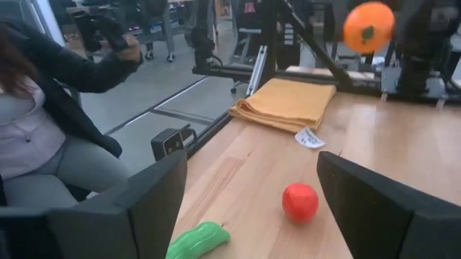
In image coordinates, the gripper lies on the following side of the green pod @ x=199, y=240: right.
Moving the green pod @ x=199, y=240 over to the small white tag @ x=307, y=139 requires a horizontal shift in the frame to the right.
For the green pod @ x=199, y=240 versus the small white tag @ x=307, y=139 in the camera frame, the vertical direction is down.
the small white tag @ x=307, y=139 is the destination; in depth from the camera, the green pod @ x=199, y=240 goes farther
